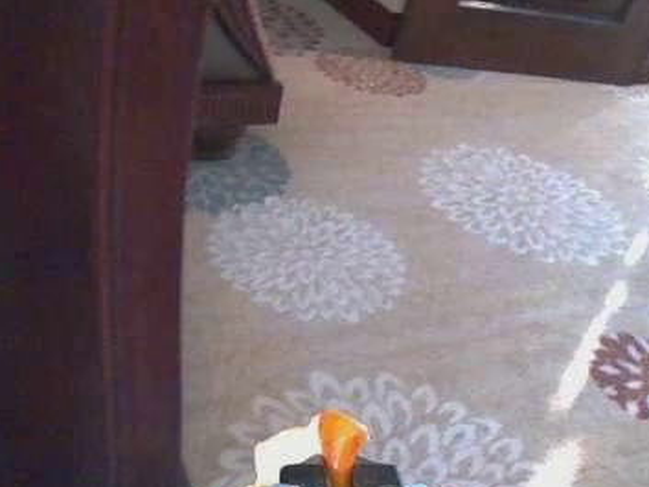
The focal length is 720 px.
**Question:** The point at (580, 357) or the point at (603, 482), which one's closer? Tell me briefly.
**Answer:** Closer: the point at (603, 482)

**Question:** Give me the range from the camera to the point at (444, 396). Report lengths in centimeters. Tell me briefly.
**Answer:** The depth is 98 centimetres.

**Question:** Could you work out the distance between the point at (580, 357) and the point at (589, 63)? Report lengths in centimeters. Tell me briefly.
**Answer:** It comes to 131 centimetres.

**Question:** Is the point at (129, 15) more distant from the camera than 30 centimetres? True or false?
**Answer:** true

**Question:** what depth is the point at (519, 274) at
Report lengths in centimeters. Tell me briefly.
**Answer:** Around 127 centimetres.

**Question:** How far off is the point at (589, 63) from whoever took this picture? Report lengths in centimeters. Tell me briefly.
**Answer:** Estimated at 216 centimetres.

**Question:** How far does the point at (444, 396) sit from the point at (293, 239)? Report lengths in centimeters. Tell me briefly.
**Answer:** Straight line: 38 centimetres.

